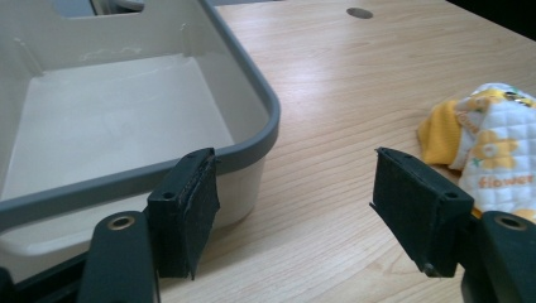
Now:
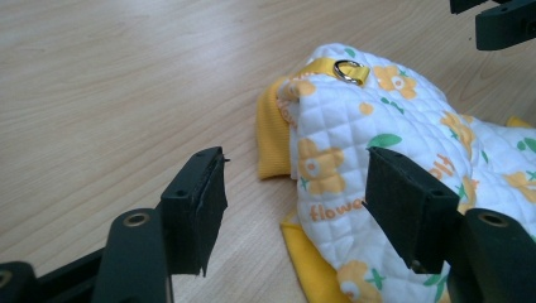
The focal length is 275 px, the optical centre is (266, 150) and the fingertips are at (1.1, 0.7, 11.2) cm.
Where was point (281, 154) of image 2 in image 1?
[448, 147]
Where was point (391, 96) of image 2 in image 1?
out of view
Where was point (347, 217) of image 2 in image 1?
[509, 189]
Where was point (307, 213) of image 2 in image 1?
[476, 182]
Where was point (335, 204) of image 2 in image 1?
[503, 177]
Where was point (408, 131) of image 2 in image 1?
out of view
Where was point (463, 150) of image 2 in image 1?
out of view
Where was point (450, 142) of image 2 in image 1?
out of view
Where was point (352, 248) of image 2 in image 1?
[512, 209]
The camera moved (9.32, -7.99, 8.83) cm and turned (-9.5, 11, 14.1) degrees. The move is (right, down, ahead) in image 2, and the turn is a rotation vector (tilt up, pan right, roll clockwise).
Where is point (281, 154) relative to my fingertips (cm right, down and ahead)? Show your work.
Same point in image 1: (448, 147)
Lens distortion: small
With the camera's turn undone = (448, 147) rotated by (9.5, -11, -14.1) degrees = (373, 68)
Disparity in x = 373 − 281 = 92 px
Pixels from centre = 373 − 266 = 107 px
Depth = (focal length × move right − pixels from centre × move ahead) / disparity = (275 × 9.32 − 107 × 8.83) / 92 = (2563 − 944.81) / 92 = 1618.19 / 92 = 17.6 cm
Right of the camera = (x − centre x) × depth / focal length = (281 − 266) × 17.6 / 275 = 1.0 cm
Down from the camera = (y − centre y) × depth / focal length = (154 − 150) × 17.6 / 275 = 0.3 cm
From the fingertips = (right, down, depth) − fingertips = (1.0, 0.3, 17.6) − (1.1, 0.7, 11.2) = (-0.1, -0.4, 6.4) cm
Between the fingers? no
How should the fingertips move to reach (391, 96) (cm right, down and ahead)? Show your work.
Same point in image 1: out of view, so can't triangulate
Estimated depth ≈ 15.2 cm
Right of the camera = (x − centre x) × depth / focal length = (391 − 266) × 15.2 / 275 = 6.9 cm
Down from the camera = (y − centre y) × depth / focal length = (96 − 150) × 15.2 / 275 = -3.0 cm
From the fingertips = (right, down, depth) − fingertips = (6.9, -3.0, 15.2) − (1.1, 0.7, 11.2) = (5.8, -3.7, 4.0) cm
Between the fingers? no
